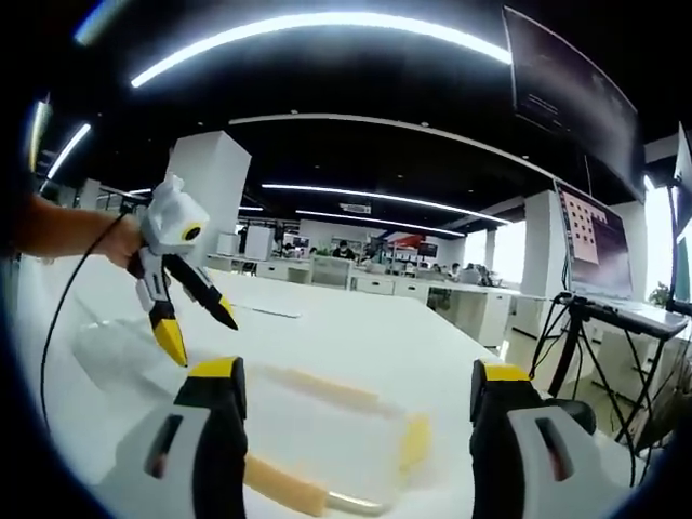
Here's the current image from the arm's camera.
what is distance of the spot at (x=317, y=424) to the camera
In m, please. Digits only.
0.18
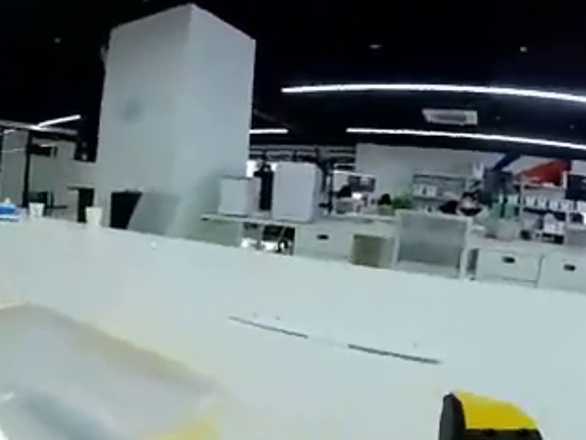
what is distance of the spot at (x=532, y=110) to the camera
In m, please. Digits only.
4.98
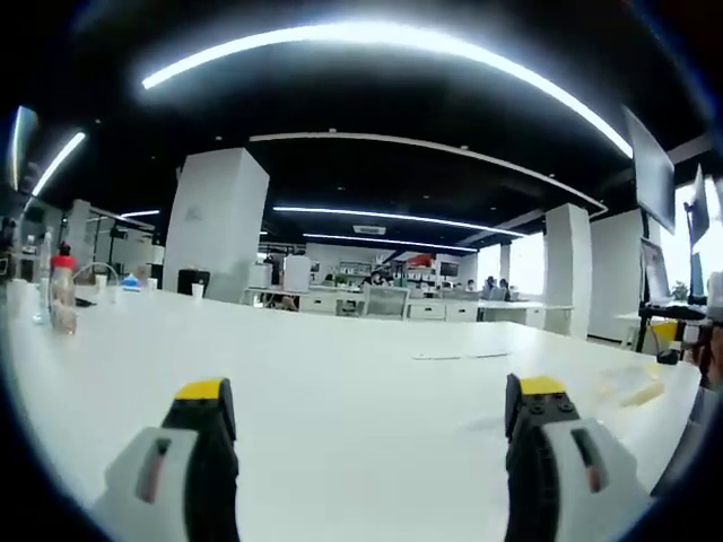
what is distance of the spot at (x=449, y=101) to the camera
In m, please. Digits only.
1.90
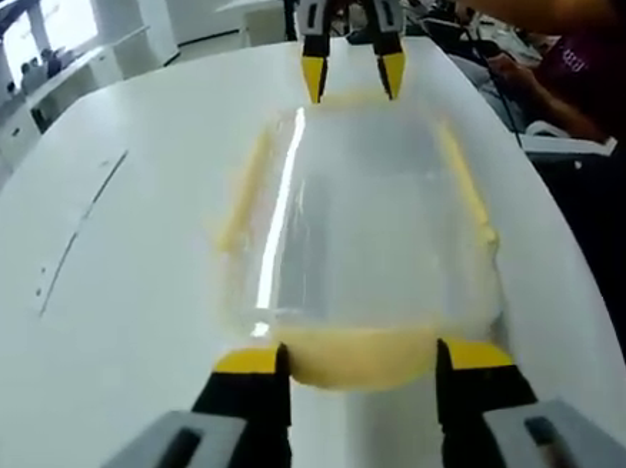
what is distance of the white table @ (x=109, y=291) to the camera
In m, please. Digits only.
0.25
